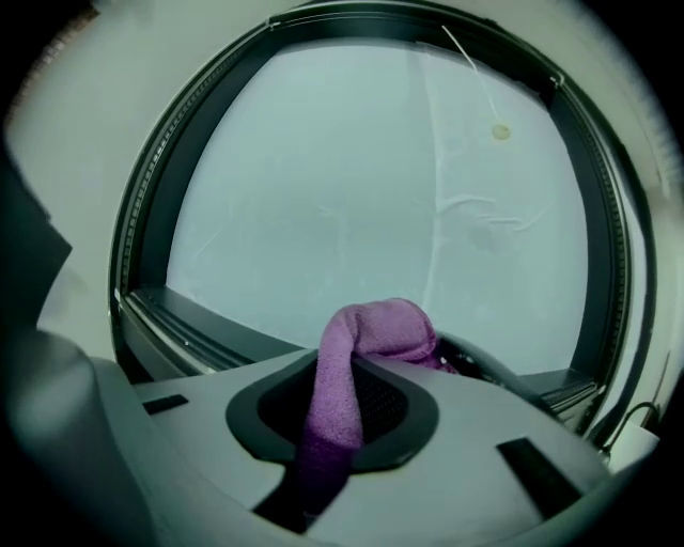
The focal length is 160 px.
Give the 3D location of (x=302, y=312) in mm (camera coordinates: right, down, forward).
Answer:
(-43, 44, 170)

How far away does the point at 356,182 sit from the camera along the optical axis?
16.8 centimetres

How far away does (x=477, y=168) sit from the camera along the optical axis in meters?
0.151

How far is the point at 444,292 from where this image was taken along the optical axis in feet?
0.505

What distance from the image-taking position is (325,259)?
6.65 inches

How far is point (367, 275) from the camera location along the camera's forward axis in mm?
164

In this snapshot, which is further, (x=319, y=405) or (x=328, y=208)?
(x=328, y=208)

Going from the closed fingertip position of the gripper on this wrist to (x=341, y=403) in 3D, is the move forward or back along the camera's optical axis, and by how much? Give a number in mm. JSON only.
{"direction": "back", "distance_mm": 32}

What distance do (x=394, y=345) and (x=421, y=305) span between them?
80mm

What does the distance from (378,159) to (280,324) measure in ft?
0.733

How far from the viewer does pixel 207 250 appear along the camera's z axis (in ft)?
0.616

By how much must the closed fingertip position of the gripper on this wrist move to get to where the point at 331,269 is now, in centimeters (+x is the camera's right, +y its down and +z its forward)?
(-0.4, -5.6, 6.1)

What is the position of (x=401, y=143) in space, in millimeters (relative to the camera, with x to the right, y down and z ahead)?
(73, -160, 163)

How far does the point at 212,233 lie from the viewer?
0.616 feet

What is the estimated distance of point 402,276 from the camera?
160 millimetres

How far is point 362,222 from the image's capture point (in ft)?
0.544

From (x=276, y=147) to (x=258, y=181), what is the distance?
0.182ft

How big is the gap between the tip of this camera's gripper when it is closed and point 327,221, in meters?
0.126

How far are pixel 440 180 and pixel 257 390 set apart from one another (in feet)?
0.793

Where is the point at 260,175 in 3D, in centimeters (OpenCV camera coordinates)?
(-11.0, -12.8, 18.2)

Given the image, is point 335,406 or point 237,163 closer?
point 335,406

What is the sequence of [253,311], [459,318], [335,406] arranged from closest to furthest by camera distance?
[335,406] < [459,318] < [253,311]

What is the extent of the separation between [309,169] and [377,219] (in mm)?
105

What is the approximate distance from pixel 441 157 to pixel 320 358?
24.8 cm

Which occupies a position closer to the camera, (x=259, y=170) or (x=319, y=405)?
(x=319, y=405)

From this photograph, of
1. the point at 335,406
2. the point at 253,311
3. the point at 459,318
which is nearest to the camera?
the point at 335,406

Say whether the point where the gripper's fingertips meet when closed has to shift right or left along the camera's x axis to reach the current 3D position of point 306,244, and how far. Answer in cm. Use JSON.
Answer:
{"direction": "left", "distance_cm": 3.3}
